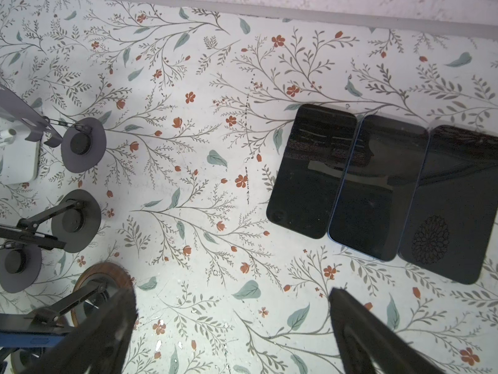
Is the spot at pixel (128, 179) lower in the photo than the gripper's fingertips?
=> no
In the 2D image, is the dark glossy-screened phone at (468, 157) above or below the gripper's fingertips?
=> above
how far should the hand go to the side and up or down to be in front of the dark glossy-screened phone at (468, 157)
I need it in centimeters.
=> 25.4 centimetres to the right; 1.0 centimetres up
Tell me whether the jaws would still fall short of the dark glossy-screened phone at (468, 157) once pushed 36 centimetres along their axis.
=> no
